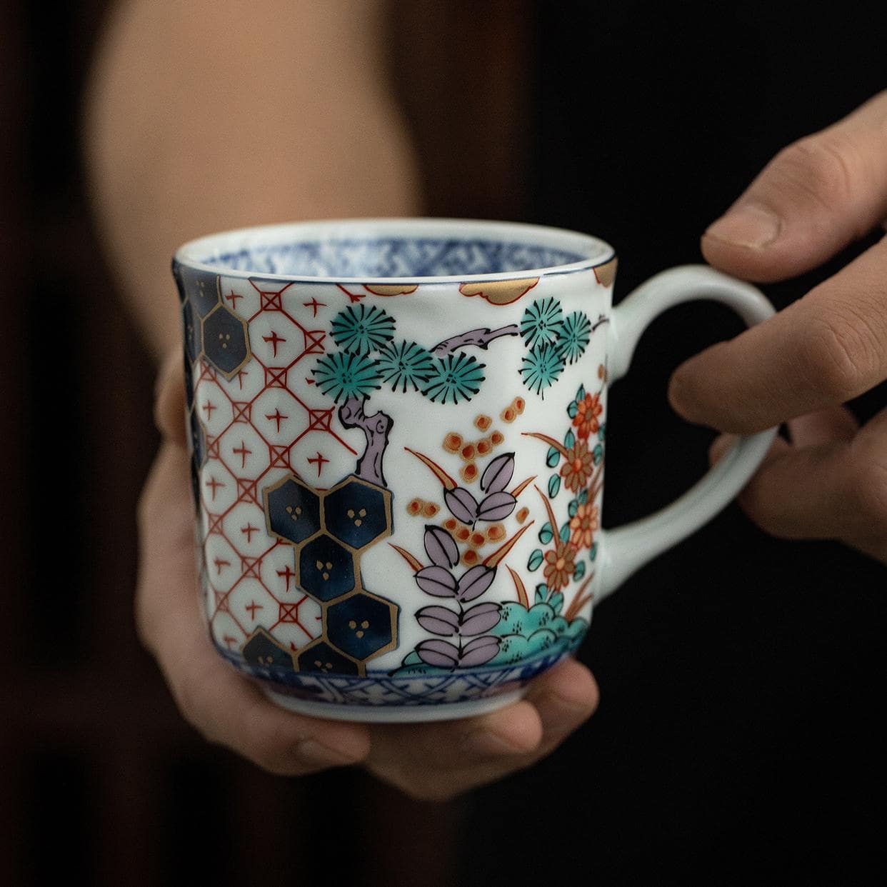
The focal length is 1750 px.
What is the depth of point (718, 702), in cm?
40.9
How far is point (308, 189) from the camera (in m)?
0.466
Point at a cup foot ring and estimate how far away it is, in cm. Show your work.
Pixel: (395, 710)
Edges: (272, 702), (520, 698)
Size in the image = √((520 − 272)² + (702 − 698)²) = 248 px
Real size ≈ 4.7 cm
Depth = focal length × real size / size in the image = 1750 × 4.7 / 248 = 33.2 cm
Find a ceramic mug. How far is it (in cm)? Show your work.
Pixel: (417, 454)
Edges: (271, 693), (550, 228)
Size in the image = √((550 − 271)² + (693 − 228)²) = 542 px
Real size ≈ 9.7 cm
Depth = focal length × real size / size in the image = 1750 × 9.7 / 542 = 31.3 cm
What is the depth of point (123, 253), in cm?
47.5
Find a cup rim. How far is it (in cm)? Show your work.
Pixel: (389, 227)
Edges: (173, 256), (609, 245)
Size in the image = √((609 − 173)² + (256 − 245)²) = 436 px
Real size ≈ 8.7 cm
Depth = focal length × real size / size in the image = 1750 × 8.7 / 436 = 34.9 cm
